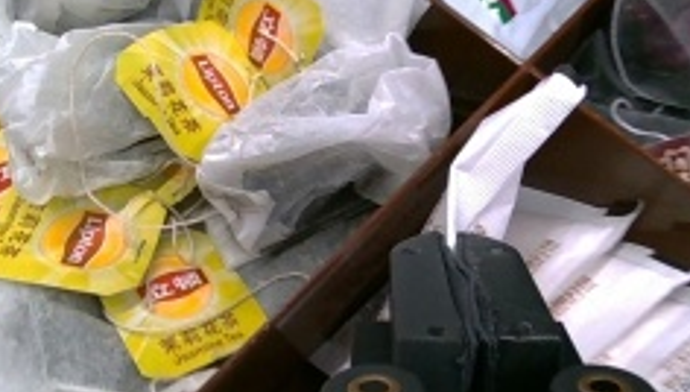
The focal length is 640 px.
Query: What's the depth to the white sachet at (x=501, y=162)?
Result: 4.3 inches
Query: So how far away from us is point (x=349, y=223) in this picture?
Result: 5.9 inches
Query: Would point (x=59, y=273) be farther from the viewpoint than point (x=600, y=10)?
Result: No
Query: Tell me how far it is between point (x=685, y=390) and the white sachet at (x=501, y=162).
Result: 2.3 inches
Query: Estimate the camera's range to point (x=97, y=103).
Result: 5.1 inches
